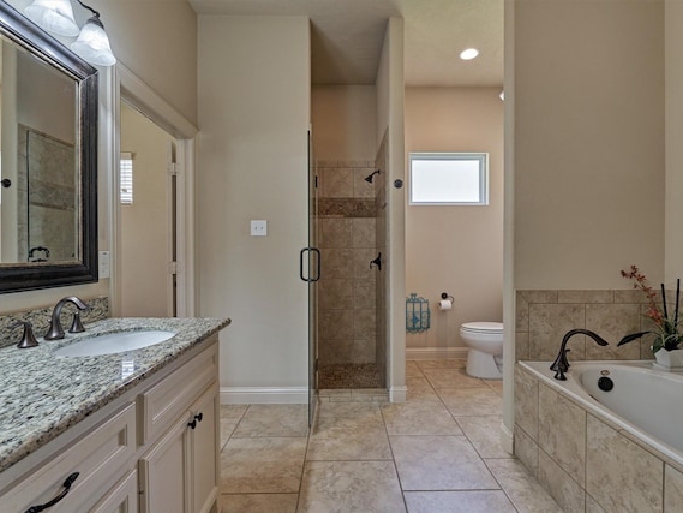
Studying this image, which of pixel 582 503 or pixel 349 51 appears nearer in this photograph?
pixel 582 503

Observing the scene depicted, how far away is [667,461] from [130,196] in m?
3.61

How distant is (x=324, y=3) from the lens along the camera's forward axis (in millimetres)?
2311

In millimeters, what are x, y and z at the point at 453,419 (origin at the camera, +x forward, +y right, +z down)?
(2206, 733, 1068)

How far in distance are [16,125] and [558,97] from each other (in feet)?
7.82

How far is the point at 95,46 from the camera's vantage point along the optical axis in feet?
4.37

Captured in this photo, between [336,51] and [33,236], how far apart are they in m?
2.51

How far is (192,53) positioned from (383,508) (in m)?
2.97

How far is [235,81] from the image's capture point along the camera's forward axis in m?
2.51

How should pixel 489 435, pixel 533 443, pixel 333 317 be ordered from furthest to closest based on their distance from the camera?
pixel 333 317
pixel 489 435
pixel 533 443

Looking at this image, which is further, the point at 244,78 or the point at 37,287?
the point at 244,78

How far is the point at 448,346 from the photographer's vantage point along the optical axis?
134 inches

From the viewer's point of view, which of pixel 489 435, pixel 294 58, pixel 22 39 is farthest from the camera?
pixel 294 58

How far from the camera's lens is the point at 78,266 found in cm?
141

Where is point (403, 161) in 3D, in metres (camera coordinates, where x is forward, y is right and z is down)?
(2.47, 0.46, -0.69)

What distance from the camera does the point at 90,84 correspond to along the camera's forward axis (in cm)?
148

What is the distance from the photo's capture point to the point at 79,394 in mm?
699

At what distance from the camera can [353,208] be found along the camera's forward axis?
10.7ft

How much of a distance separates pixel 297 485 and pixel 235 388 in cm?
108

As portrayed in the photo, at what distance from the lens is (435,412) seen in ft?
7.58

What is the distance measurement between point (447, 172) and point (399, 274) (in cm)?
154

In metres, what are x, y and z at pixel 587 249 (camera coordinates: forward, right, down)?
(1.80, 1.32, -0.04)

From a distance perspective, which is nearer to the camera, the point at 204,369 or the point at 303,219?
the point at 204,369
